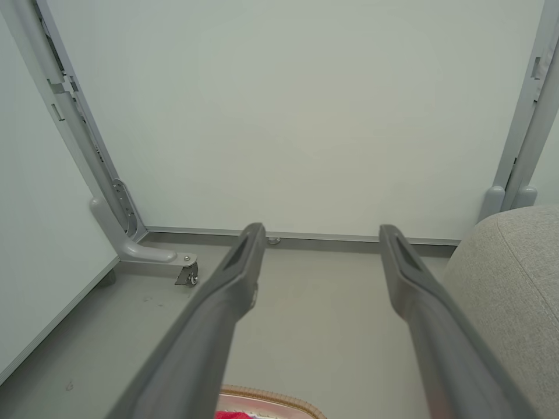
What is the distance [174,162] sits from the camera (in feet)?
2.504

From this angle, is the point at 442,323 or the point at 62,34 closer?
the point at 442,323

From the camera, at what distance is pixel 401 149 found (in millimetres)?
600

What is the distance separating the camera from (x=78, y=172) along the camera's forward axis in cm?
67.9

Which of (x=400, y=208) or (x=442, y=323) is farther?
(x=400, y=208)

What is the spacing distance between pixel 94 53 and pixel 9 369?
655 millimetres

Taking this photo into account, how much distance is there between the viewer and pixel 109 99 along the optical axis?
0.706 meters

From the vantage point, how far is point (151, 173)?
0.798m

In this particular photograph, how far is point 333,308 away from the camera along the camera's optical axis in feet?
2.168

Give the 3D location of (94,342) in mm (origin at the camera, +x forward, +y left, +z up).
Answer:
(682, 418, -303)

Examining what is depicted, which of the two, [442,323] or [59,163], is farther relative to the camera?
[59,163]

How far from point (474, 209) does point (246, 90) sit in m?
0.592

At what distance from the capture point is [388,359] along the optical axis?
0.540 meters

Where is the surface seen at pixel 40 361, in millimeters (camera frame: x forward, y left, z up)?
(657, 524, -333)

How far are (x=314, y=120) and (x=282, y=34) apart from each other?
0.573 feet

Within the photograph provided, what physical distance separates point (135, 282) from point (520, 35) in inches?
40.94

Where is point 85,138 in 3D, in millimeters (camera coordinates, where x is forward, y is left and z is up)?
(734, 470, 174)

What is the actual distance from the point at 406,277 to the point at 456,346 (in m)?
0.023

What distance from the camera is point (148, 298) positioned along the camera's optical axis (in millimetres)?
774

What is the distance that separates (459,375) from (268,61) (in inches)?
24.41

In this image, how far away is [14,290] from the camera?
56.4 centimetres

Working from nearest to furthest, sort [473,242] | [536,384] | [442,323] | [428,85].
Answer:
1. [442,323]
2. [536,384]
3. [473,242]
4. [428,85]

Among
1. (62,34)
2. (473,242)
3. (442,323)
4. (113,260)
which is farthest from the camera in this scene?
(113,260)
